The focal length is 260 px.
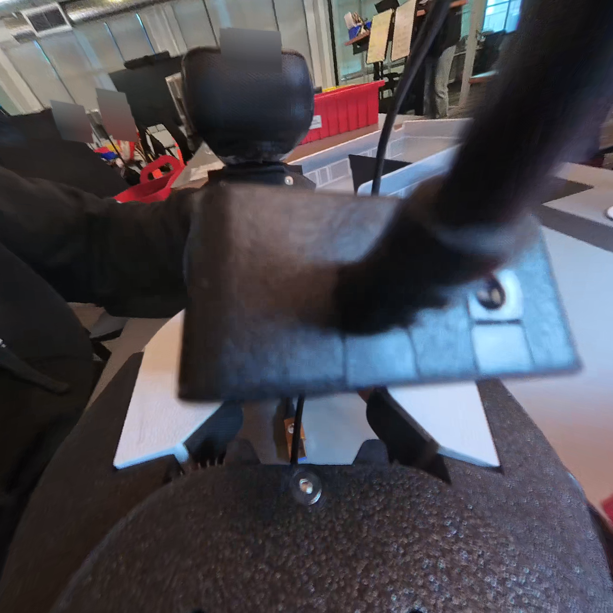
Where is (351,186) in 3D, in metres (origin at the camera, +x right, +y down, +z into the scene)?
(0.088, -0.233, 0.499)

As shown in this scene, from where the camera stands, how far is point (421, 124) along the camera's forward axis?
46.7 cm

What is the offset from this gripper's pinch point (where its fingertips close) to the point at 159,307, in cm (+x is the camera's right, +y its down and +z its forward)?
(-19.5, 1.0, 19.7)

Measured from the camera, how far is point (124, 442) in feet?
0.199

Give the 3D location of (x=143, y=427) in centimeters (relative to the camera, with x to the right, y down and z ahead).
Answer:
(-4.1, 3.0, 6.4)

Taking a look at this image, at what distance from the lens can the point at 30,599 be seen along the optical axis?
4.0cm

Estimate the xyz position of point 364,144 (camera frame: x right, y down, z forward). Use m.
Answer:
(0.106, -0.296, 0.471)

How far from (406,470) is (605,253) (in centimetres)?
37.2

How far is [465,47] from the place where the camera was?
4130mm

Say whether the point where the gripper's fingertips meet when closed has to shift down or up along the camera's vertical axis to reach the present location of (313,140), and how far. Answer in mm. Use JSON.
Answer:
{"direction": "up", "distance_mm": 515}

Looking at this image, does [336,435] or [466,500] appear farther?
[336,435]

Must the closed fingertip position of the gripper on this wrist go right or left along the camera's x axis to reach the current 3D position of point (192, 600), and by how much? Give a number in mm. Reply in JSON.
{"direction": "left", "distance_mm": 16}

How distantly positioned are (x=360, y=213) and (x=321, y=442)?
17.6 centimetres

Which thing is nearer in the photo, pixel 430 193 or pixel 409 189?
pixel 430 193

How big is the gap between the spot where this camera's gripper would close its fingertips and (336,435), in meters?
0.112

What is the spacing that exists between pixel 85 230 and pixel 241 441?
38.6 centimetres

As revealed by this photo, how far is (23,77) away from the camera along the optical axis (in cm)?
420.5

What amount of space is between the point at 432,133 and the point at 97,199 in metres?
0.539

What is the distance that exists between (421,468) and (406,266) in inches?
2.12

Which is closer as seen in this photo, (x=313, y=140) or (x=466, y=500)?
(x=466, y=500)

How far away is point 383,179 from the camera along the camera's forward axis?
0.282 m

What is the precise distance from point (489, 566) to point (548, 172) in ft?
0.190

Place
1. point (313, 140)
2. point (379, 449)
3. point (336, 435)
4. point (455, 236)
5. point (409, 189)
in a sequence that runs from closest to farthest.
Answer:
1. point (455, 236)
2. point (379, 449)
3. point (336, 435)
4. point (409, 189)
5. point (313, 140)

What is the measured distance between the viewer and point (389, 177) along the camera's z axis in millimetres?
285

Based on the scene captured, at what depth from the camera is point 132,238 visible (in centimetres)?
32.2

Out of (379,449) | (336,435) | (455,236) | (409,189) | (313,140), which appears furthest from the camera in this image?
(313,140)

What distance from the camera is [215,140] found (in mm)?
95
